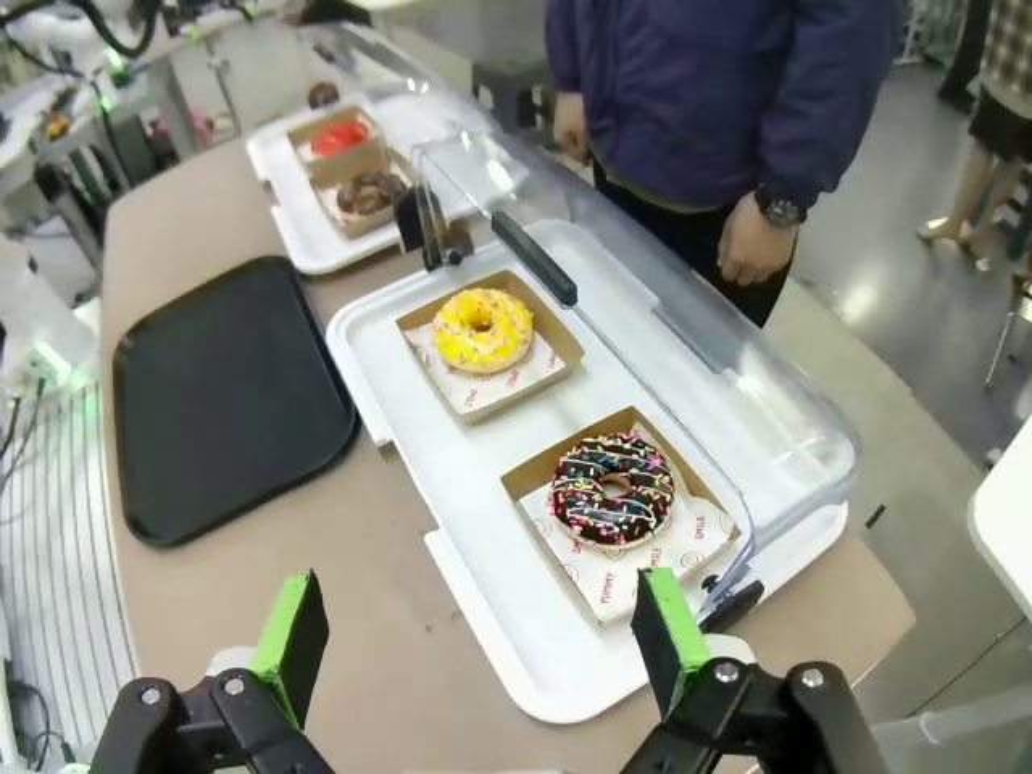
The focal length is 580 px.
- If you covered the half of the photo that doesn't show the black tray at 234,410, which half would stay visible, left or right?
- left
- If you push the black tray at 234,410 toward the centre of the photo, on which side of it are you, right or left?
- left
